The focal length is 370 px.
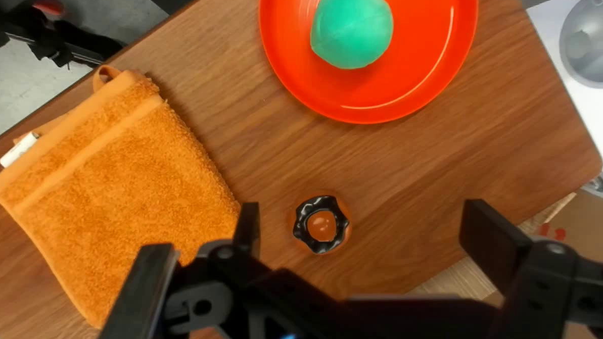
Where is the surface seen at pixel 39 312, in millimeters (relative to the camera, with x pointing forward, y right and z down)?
(363, -260, 142)

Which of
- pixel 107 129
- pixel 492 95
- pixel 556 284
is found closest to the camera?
pixel 556 284

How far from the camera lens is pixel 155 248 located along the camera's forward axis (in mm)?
112

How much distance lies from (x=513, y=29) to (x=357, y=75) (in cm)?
14.9

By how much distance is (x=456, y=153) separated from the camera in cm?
36.2

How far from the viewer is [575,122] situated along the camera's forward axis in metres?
0.363

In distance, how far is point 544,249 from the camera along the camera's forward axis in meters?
0.117

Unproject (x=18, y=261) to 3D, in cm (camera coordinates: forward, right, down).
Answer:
(35.3, -27.3, 8.9)

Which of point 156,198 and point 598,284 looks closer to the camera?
point 598,284

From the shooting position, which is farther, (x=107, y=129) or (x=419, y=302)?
(x=107, y=129)

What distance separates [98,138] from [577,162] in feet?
1.480

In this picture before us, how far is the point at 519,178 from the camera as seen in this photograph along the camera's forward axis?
14.58 inches

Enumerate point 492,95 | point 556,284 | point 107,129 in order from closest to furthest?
point 556,284 < point 107,129 < point 492,95

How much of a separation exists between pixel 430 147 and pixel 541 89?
0.380ft

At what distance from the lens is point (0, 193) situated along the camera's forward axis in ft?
1.066

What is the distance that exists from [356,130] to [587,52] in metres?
0.559

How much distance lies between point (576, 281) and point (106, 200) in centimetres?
33.7

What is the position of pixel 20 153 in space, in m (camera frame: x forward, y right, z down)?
(0.321, -0.244, -0.014)

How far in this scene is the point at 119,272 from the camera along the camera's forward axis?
13.13 inches

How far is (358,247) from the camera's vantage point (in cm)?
37.4

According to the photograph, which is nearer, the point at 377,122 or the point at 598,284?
the point at 598,284

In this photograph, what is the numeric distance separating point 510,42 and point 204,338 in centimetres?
41.7

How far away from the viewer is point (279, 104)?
1.131 ft
